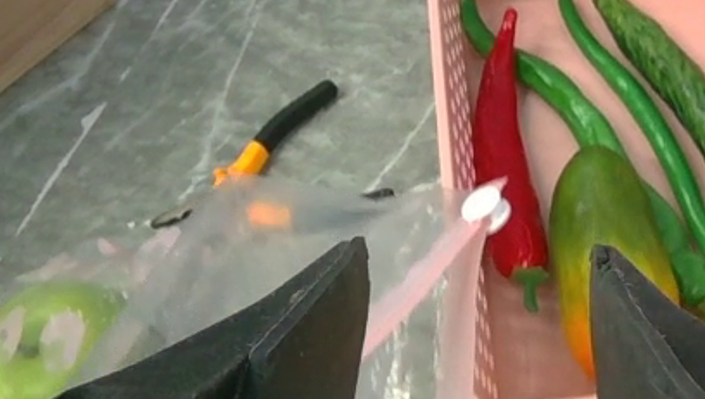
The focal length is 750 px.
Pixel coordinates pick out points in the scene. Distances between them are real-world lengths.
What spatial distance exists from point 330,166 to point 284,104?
0.195 ft

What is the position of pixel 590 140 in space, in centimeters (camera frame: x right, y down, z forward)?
(13.0, -3.2, 39.6)

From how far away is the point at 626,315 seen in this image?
0.10 meters

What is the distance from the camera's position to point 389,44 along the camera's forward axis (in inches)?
19.50

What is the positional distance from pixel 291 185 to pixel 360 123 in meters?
0.06

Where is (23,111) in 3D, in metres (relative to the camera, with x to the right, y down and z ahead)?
(-0.216, -0.060, 0.554)

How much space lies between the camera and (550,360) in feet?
1.23

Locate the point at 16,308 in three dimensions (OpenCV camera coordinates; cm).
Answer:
(-14.9, 4.9, 38.0)

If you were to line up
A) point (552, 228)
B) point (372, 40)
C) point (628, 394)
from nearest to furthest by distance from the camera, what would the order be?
point (628, 394), point (552, 228), point (372, 40)

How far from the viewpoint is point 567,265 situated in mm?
340

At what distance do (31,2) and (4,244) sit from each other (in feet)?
0.61

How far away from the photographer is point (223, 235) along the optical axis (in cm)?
44.3

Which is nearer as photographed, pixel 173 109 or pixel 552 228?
pixel 552 228

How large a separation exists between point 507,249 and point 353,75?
0.577 ft

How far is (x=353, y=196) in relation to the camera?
17.77 inches

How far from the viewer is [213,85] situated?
51.9 cm

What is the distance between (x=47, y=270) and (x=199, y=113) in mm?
151

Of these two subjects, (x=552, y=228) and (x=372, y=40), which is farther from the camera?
(x=372, y=40)

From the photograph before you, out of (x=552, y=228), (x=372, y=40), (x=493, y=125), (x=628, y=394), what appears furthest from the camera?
(x=372, y=40)

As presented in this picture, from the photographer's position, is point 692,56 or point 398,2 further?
point 398,2

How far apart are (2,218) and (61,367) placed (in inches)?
7.77

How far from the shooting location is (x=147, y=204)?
0.49 m

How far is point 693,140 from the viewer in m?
0.39
